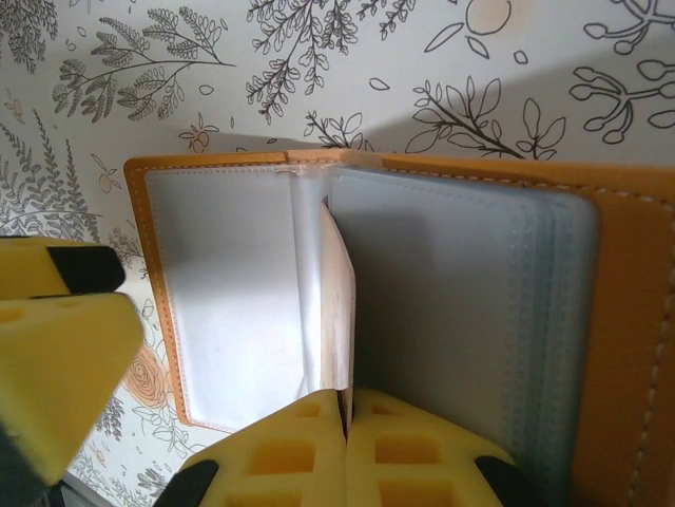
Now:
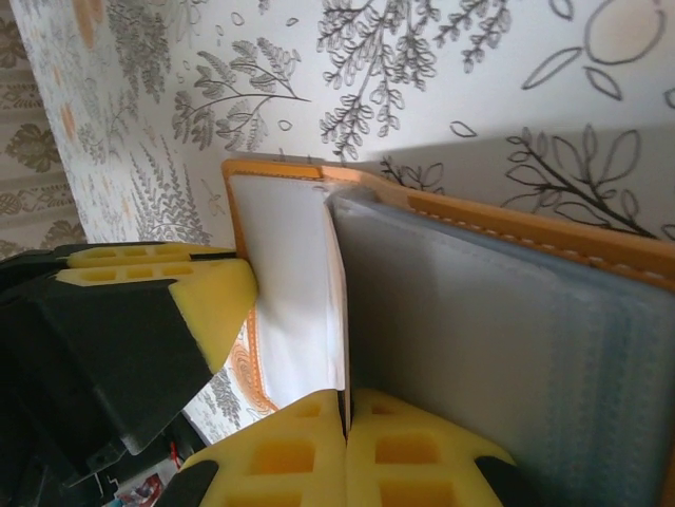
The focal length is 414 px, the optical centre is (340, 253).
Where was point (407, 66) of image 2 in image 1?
[333, 34]
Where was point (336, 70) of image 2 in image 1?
[266, 37]
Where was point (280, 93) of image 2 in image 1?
[202, 59]
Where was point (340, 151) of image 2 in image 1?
[265, 110]
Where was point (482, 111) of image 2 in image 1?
[394, 69]
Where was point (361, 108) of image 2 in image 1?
[288, 70]
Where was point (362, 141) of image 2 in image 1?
[288, 99]
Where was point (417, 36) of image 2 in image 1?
[342, 11]
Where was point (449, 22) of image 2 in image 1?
[369, 1]
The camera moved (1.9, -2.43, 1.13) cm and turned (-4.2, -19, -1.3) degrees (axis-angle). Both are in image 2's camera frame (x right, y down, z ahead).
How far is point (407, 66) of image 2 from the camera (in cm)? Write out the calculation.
In image 1: (333, 34)
Lens distortion: small
Without the rotation = (333, 34) rotated by (4.2, 19, 1.3) degrees = (484, -19)
Shift in y = -19 − 66 = -85 px
Pixels from centre = -19 − 253 = -272 px
Depth = (focal length × move down − pixels from centre × move ahead) ÷ shift = (414 × (-2.43) − (-272) × 1.13) ÷ (-85) = (-1006.02 − (-307.36)) ÷ (-85) = -698.66 ÷ (-85) = 8.2 cm
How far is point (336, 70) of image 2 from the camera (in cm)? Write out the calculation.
In image 1: (266, 37)
Lens distortion: small
Without the rotation = (266, 37) rotated by (4.2, 19, 1.3) degrees = (410, -3)
Shift in x = 410 − 336 = 74 px
Pixels from centre = 410 − 340 = 70 px
Depth = (focal length × move right − pixels from centre × move ahead) ÷ shift = (414 × 1.9 − 70 × 1.13) ÷ 74 = (786.6 − 79.1) ÷ 74 = 707.5 ÷ 74 = 9.6 cm
